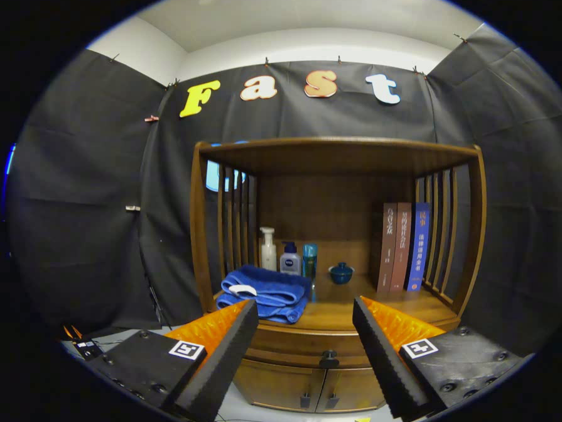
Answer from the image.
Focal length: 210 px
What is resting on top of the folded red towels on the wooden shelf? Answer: The folded towels are blue, not red, and something white is resting on top of them.
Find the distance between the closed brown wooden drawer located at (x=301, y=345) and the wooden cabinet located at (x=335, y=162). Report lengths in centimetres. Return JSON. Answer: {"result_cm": 45.2}
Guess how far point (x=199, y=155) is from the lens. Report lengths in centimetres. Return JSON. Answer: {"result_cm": 37.9}
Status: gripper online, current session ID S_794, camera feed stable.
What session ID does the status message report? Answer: The reported session ID is S_794.
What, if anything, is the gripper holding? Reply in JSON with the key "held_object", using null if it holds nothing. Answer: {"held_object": null}
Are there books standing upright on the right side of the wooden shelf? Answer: Yes, several books stand upright on the right side of the shelf.
